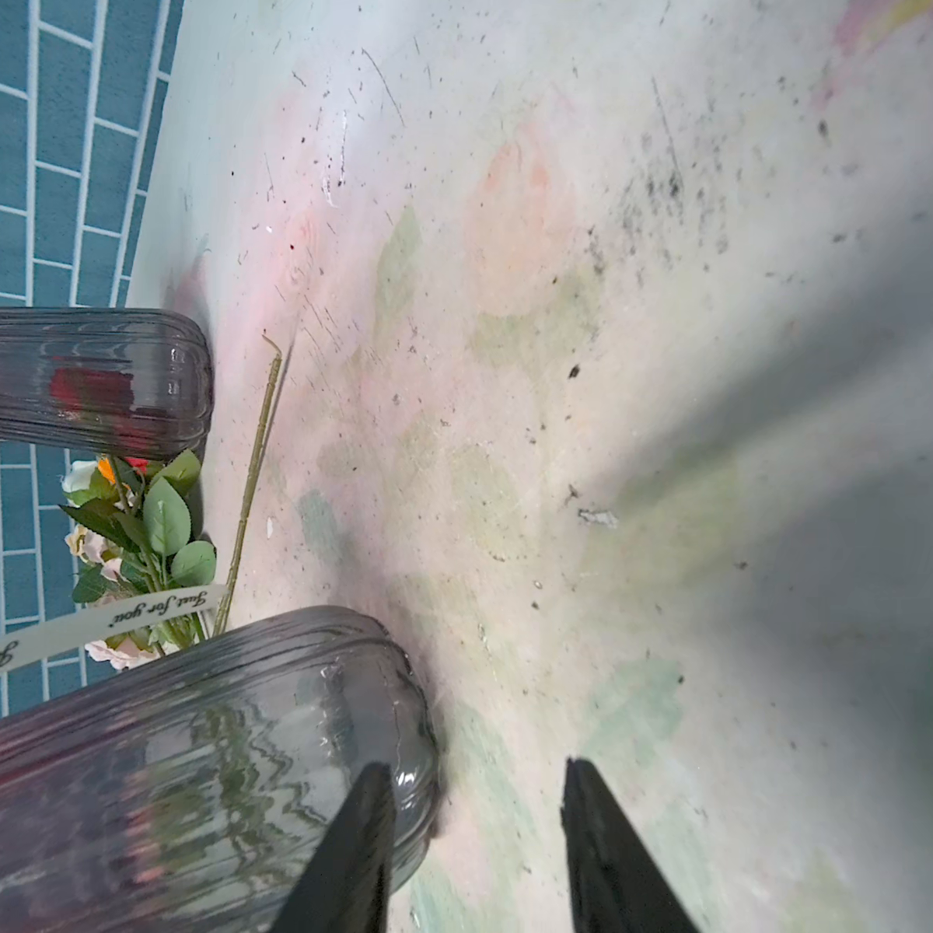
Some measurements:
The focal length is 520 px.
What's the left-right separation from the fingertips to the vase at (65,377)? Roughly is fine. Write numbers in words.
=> left: twenty-five centimetres
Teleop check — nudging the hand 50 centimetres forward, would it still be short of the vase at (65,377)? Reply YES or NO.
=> NO
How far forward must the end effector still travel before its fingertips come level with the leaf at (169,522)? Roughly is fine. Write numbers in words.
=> twenty-eight centimetres
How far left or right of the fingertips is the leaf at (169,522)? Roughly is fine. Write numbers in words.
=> left: twenty-two centimetres
